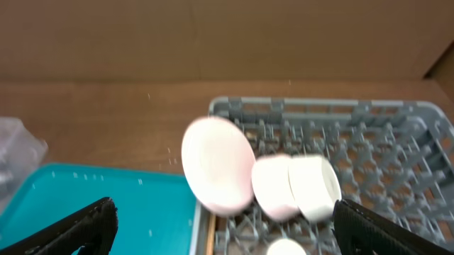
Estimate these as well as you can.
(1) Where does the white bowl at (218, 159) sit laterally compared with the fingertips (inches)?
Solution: Left 0.5in
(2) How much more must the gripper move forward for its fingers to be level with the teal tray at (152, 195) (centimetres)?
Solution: Approx. 31.7cm
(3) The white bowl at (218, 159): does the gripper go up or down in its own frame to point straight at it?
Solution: Down
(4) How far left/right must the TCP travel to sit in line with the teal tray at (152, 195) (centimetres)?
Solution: Left 15.9cm
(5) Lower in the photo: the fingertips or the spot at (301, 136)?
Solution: The fingertips
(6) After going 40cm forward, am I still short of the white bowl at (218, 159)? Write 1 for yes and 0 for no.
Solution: 0
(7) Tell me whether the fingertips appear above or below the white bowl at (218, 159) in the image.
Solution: Below
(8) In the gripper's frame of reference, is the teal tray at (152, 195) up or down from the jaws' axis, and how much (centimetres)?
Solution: Down 27.1cm
